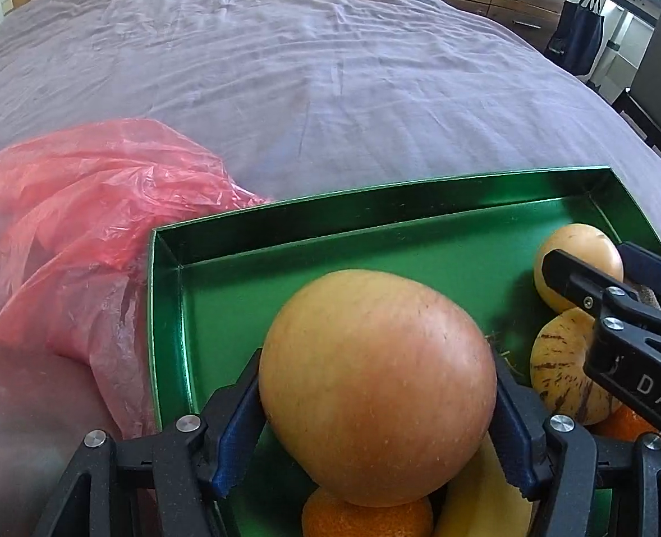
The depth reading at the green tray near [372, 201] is 17.1cm.
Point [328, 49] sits 30.3cm from the camera.
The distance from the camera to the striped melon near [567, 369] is 11.1cm.
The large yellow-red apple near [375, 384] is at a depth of 7.2cm.
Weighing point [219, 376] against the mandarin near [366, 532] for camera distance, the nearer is the mandarin near [366, 532].
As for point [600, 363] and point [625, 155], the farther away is point [625, 155].
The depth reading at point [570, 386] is 10.8cm.
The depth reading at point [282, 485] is 12.0cm.
